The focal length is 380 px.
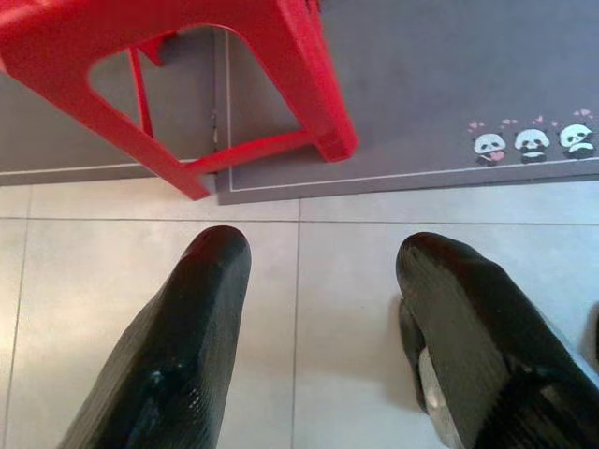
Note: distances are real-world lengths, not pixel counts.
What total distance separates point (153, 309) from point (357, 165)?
649 mm

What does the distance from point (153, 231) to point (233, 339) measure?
700 mm

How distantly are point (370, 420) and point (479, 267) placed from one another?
0.634 meters

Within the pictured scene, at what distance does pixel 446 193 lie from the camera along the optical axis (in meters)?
0.654

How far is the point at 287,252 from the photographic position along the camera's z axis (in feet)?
2.299

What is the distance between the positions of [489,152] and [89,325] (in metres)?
0.803

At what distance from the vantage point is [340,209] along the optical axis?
69.1 cm

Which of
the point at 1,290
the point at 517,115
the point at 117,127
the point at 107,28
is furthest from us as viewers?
the point at 1,290

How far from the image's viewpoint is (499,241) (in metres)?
0.623

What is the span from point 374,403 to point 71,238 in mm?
661

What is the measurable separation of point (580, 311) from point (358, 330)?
0.346 metres

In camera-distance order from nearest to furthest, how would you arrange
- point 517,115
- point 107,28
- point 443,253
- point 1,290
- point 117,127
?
point 443,253
point 107,28
point 117,127
point 517,115
point 1,290

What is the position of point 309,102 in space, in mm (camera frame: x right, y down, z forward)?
(8, -148, 464)

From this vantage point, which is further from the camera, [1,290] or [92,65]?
[1,290]

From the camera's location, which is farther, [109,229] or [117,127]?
[109,229]

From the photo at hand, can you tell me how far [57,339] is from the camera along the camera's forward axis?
75.2cm

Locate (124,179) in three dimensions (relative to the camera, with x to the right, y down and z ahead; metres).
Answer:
(-0.357, -0.089, 0.760)

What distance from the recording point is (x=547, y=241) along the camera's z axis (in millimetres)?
609

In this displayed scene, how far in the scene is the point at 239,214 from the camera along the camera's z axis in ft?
2.353

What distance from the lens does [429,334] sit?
90 mm

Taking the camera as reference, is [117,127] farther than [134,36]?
Yes

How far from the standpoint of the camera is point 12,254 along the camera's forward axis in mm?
797

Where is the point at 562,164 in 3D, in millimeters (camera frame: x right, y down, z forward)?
(424, -97, 618)
